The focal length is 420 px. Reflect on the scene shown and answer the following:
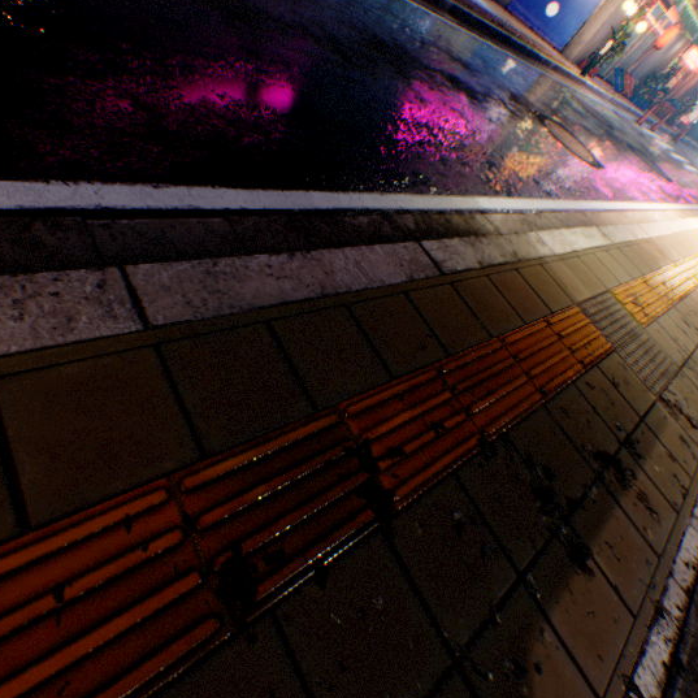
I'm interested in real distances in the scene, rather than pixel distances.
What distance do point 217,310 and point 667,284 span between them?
14.4ft

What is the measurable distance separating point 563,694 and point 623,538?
2.22ft

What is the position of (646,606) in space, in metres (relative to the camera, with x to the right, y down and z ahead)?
(0.98, 0.85, 1.46)

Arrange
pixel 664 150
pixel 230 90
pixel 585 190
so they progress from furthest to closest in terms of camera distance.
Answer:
pixel 664 150, pixel 585 190, pixel 230 90

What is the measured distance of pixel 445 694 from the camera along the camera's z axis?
3.21ft

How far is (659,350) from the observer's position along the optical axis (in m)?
2.88

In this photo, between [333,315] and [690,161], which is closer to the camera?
[333,315]

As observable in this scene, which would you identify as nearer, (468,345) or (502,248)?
(468,345)

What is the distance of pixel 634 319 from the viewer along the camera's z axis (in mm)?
2983

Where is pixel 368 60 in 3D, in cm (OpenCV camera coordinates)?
(19, -292, 406)

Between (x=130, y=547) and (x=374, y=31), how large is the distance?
5.88 meters

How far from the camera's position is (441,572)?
1.14 meters

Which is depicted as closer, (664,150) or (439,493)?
(439,493)

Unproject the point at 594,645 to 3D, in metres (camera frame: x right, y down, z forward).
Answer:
(0.70, 0.84, 1.26)

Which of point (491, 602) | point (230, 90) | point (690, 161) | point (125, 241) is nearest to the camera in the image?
point (491, 602)

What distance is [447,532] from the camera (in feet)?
3.99

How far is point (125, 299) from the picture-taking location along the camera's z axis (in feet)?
3.57

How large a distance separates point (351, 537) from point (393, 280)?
3.46 feet

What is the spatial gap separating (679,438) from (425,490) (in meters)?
1.83

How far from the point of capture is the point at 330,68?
342cm

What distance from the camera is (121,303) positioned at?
1.08 m

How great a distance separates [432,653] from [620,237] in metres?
4.36

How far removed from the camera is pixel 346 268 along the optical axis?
165 centimetres
